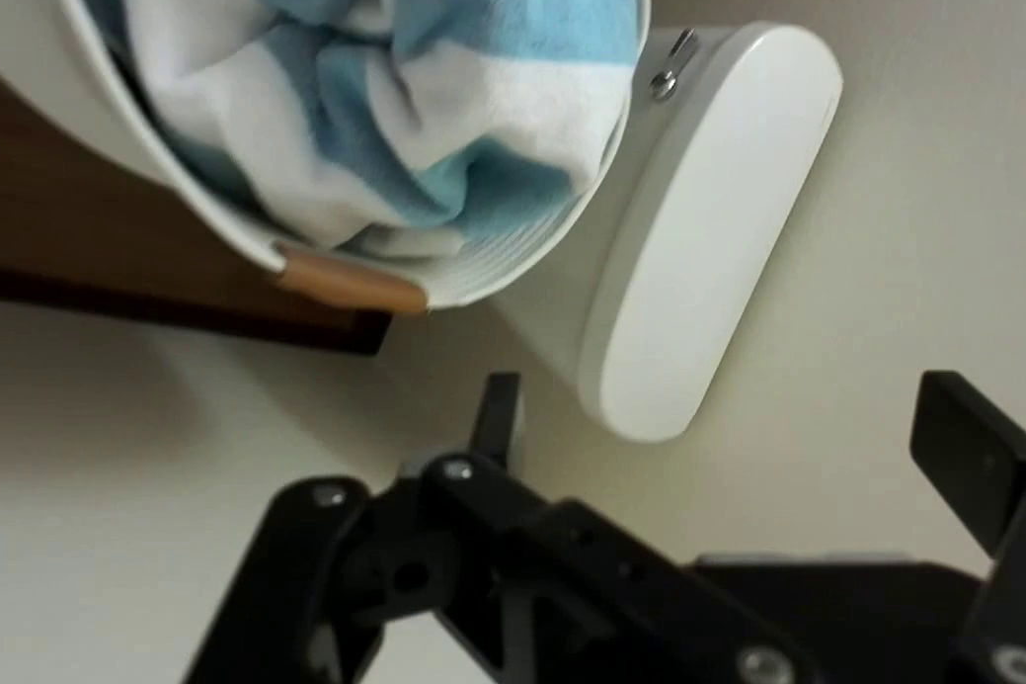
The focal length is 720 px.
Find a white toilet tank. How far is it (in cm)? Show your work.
Pixel: (626, 306)
Edge pixels: (575, 387), (790, 26)
Apparent span = √((790 − 575)² + (387 − 26)²) = 420 px
Actual span ≈ 43.8 cm
Distance from the camera = focal length × actual span / apparent span = 720 × 43.8 / 420 = 75.1 cm
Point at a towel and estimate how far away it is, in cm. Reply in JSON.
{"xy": [389, 104], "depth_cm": 46.5}
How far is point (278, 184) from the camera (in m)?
0.49
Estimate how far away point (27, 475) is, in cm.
66.1
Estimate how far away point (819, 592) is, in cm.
9.1
